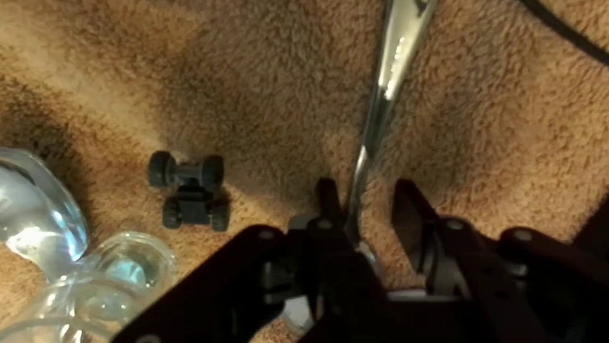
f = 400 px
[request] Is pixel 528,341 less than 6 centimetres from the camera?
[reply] no
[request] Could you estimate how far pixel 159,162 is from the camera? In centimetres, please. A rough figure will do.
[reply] 15 centimetres
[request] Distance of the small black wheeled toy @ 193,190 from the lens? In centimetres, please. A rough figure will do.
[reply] 15 centimetres
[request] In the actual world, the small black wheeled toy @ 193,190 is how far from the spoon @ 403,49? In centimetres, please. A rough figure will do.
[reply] 9 centimetres
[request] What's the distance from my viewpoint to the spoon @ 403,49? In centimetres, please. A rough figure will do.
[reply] 14 centimetres
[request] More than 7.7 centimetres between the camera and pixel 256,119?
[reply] yes
